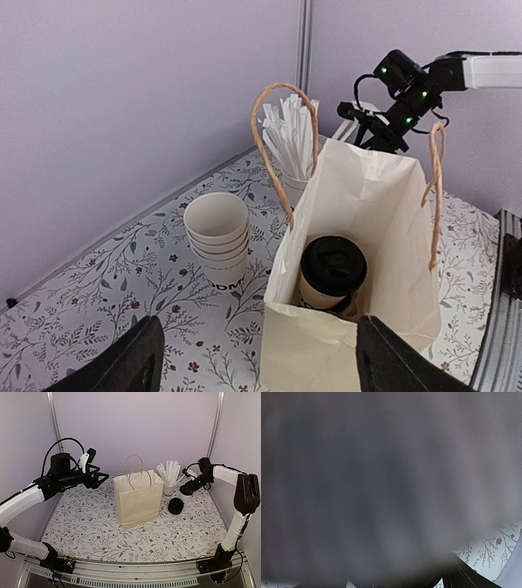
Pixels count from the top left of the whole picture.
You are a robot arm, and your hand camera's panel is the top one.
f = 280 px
Q1. Compare the spot at pixel 428,125 with the spot at pixel 335,201: which one is closer to the camera?
A1. The spot at pixel 335,201

Q2. As seen in the photo, which lies farther from the camera: the spot at pixel 269,357 or the bag seen at 371,196?
A2. The bag seen at 371,196

Q3. How far apart, point to point, are the spot at pixel 335,201 and the spot at pixel 141,180?
A3. 0.423 m

Q4. Of the spot at pixel 463,309 and the spot at pixel 163,113, which lies nearer to the camera?
A4. The spot at pixel 463,309

